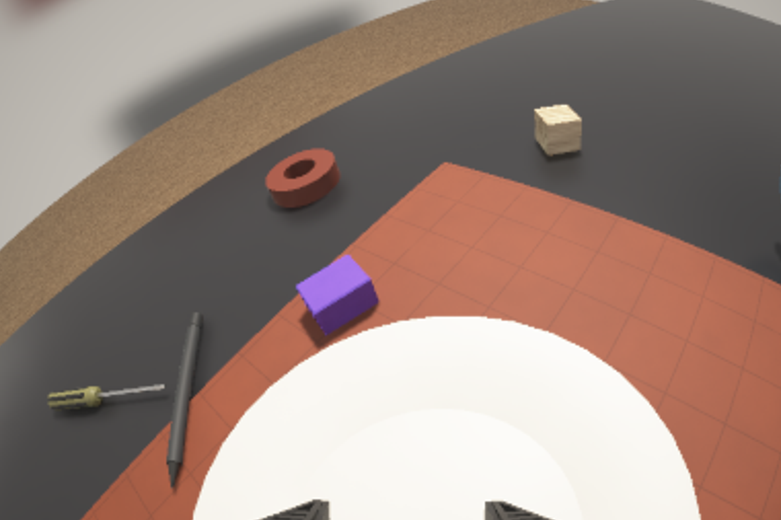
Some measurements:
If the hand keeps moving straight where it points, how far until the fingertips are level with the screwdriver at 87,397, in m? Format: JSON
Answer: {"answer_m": 0.131}
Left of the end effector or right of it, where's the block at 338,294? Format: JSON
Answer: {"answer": "left"}
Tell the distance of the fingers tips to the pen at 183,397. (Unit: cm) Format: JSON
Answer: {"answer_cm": 18.9}
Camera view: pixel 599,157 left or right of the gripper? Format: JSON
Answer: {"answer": "right"}
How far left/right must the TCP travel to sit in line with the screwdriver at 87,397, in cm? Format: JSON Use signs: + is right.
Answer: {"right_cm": -24.2}
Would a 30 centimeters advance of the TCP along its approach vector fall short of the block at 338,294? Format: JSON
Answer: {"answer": false}
